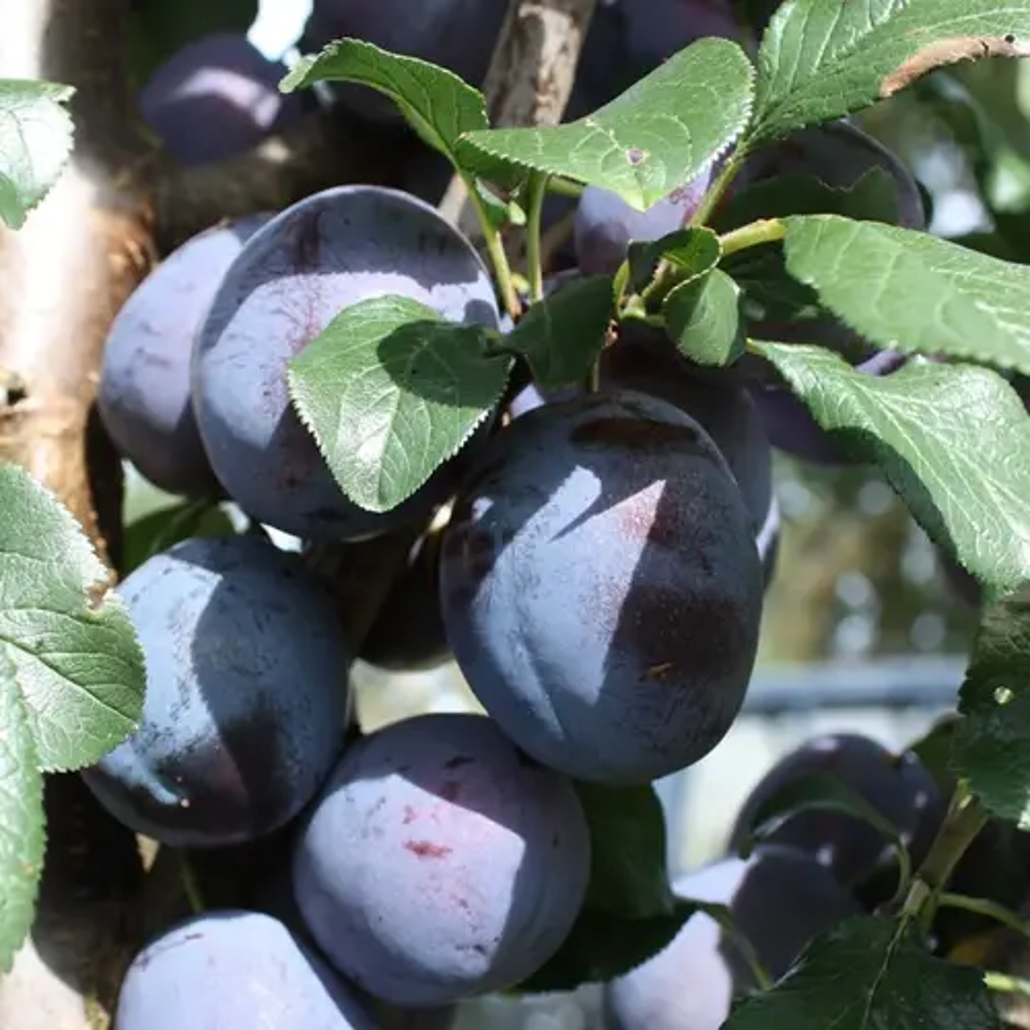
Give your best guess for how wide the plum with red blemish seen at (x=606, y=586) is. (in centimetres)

~4.6cm

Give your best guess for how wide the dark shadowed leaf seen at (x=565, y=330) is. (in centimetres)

~1.2cm

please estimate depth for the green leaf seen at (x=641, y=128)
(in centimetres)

~29.3cm

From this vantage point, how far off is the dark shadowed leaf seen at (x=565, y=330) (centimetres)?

~32.9cm

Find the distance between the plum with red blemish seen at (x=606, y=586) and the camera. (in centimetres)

~33.6cm

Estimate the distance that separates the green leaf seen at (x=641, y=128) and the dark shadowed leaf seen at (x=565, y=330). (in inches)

~1.7in

